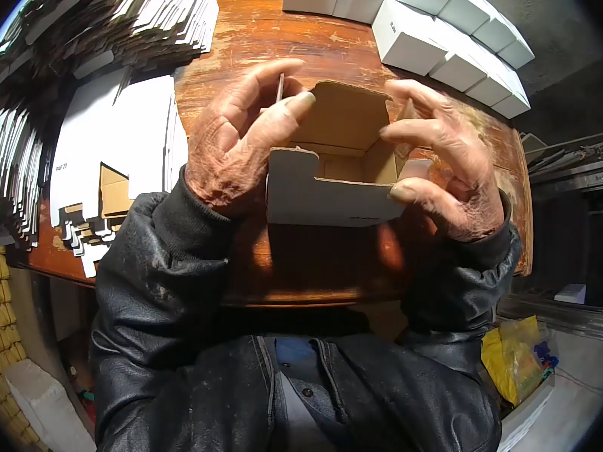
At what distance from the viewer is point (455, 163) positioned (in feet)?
0.409

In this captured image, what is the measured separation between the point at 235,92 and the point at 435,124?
5.15 inches

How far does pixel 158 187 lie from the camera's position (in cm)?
19.8

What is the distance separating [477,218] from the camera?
13.6cm

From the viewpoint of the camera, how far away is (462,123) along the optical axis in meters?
0.132

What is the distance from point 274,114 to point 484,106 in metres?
0.515

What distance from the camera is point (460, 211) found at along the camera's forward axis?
5.52 inches

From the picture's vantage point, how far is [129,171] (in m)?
0.199

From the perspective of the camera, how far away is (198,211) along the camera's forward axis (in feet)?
0.453

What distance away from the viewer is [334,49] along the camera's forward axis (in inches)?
11.57

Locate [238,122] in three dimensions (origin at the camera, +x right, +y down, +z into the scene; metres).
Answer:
(-0.040, -0.065, 0.132)

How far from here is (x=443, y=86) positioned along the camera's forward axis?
32.0cm

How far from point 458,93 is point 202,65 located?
469 mm

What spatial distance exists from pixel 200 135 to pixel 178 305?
0.130 m

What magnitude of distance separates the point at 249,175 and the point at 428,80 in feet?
1.336

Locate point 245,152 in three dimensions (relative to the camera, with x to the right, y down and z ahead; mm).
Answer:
(-31, -41, 122)

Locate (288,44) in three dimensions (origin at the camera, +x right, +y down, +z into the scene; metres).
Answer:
(-0.019, -0.286, 0.282)
